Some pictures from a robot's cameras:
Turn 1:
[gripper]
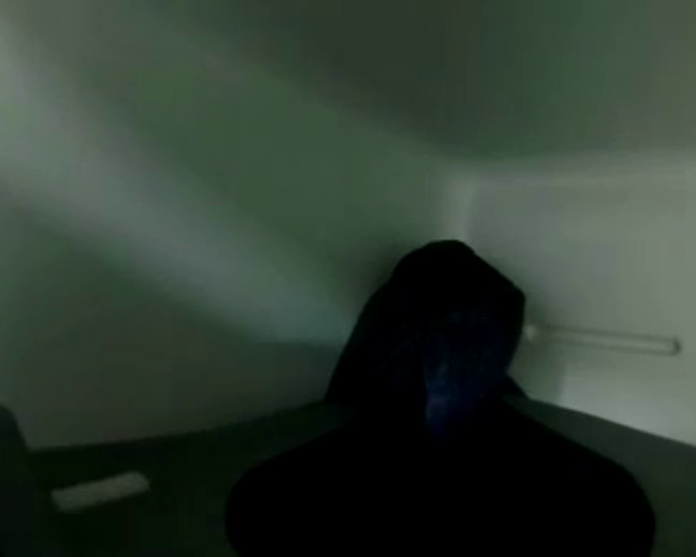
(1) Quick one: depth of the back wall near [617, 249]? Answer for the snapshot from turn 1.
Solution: 3.4in
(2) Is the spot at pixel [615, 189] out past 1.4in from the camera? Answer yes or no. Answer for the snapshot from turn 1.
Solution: yes
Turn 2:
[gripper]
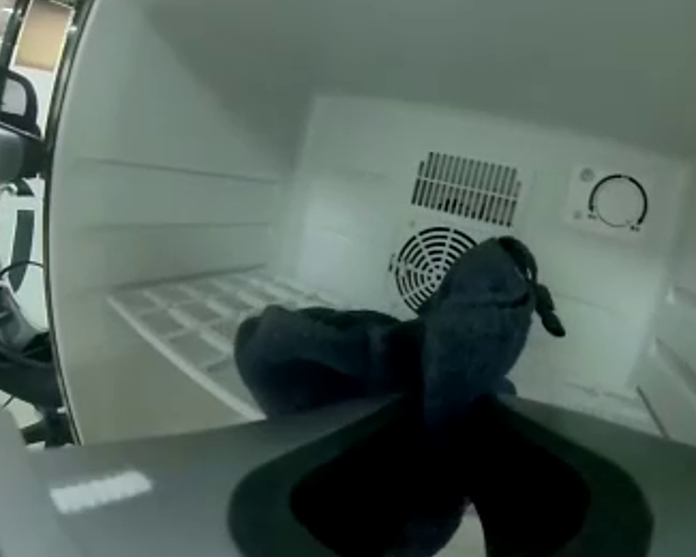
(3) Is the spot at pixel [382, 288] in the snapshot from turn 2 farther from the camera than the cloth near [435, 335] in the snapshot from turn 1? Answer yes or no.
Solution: yes
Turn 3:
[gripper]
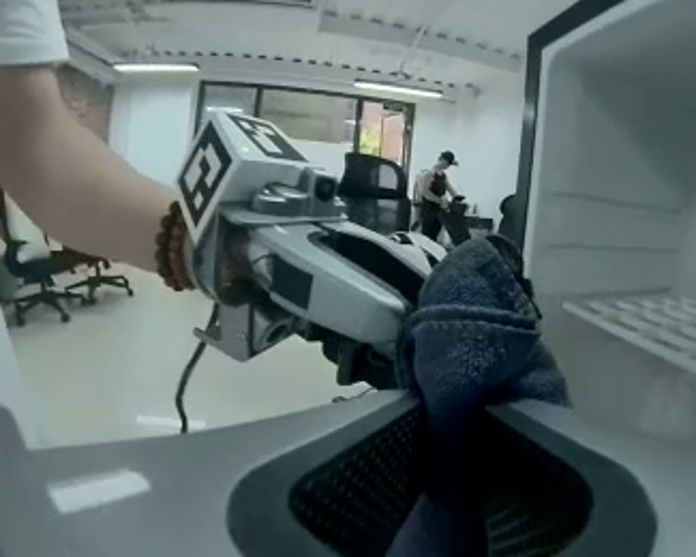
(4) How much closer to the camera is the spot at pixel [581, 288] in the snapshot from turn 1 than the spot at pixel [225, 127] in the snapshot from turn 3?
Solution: 3.7in
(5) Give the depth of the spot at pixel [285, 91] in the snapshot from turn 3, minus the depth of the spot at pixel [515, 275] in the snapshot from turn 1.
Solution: 167.2in
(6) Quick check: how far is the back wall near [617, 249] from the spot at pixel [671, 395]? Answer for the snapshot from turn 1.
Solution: 2.2in
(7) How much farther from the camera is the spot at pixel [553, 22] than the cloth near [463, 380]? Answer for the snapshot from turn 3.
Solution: 2.3in
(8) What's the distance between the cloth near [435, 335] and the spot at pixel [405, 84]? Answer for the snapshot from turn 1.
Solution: 2.9in
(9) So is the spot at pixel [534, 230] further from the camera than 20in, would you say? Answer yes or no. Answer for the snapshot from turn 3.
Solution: no
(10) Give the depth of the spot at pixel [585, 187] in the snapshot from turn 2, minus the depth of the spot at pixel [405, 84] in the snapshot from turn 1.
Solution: 4.3in
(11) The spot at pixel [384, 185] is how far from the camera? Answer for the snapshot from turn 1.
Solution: 4.3in
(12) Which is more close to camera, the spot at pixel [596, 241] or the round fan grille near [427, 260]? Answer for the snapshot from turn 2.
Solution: the spot at pixel [596, 241]
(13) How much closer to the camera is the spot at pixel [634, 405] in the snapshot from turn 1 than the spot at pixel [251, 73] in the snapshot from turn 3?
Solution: 162.2in
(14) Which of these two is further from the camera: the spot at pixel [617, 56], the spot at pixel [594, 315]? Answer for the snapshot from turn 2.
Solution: the spot at pixel [594, 315]
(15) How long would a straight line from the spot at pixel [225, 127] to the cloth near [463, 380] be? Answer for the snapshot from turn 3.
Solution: 7.5in
